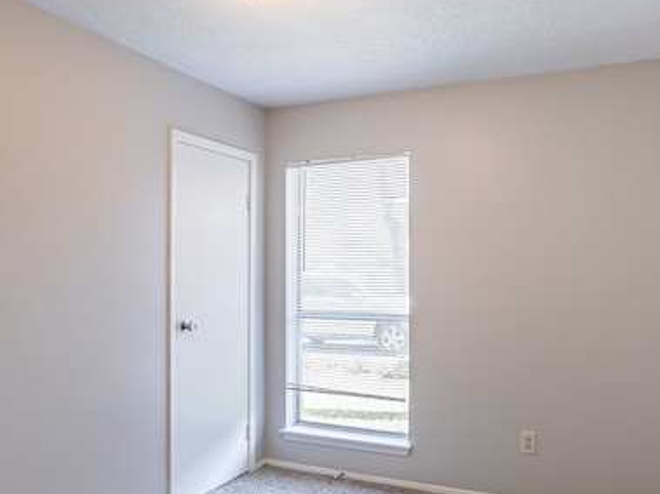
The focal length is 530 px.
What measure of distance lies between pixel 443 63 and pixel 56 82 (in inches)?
72.3

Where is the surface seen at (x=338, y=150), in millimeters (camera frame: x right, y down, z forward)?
(76, -634, 3541)

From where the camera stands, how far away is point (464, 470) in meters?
3.04

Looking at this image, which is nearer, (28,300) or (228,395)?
(28,300)

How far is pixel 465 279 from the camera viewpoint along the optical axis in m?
3.07

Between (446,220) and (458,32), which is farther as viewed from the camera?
(446,220)

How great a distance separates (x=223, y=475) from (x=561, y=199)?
2653mm

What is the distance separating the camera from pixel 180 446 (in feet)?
10.1

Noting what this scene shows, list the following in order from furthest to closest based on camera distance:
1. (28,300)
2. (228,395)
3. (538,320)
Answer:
(228,395)
(538,320)
(28,300)

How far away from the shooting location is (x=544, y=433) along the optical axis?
111 inches

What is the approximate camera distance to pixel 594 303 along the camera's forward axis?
2698 mm

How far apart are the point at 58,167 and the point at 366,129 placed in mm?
1739

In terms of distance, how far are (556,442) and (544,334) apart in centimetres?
61

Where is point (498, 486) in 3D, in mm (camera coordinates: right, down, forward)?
(989, 1399, 2931)

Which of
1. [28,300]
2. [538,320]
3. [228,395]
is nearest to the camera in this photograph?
[28,300]

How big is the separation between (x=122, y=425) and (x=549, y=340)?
2.27m

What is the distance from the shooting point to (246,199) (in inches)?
143

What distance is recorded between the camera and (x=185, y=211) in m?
3.15

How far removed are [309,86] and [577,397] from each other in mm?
2403

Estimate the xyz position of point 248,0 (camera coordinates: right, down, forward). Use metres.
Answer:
(-0.32, -1.02, 2.30)

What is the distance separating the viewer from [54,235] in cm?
251

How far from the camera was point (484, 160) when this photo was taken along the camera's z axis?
3038mm
